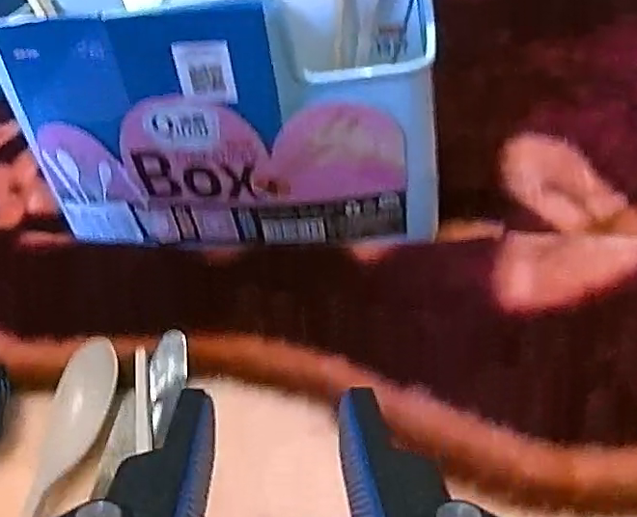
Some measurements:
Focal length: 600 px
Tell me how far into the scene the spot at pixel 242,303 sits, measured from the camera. 0.232 meters.
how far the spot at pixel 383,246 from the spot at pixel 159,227 0.100 meters.
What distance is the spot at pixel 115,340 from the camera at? 0.226 meters.
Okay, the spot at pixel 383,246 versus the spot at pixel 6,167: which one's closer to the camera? The spot at pixel 383,246.
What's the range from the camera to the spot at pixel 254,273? 0.243 meters.
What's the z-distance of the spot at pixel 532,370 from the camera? 0.187 meters.
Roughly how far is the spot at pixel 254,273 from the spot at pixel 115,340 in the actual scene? 0.063 meters.
